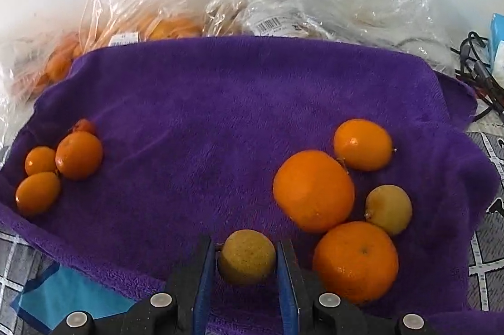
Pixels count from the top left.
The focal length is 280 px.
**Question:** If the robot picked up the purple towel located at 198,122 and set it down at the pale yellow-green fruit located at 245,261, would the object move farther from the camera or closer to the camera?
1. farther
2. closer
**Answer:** 2

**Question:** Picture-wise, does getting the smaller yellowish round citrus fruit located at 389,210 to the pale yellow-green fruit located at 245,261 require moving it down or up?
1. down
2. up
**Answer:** 1

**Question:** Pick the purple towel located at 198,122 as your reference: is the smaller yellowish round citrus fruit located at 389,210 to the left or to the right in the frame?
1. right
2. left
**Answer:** 1

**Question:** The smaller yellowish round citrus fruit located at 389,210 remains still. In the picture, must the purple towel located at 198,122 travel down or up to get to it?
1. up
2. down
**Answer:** 2

